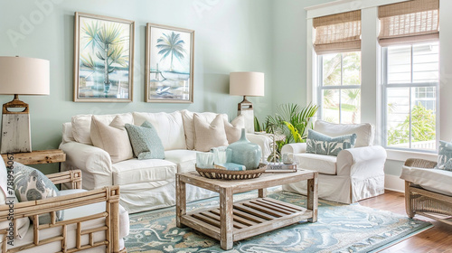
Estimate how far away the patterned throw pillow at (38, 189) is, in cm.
194.0
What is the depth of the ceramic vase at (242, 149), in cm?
297.1
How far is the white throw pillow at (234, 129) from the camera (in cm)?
474.2
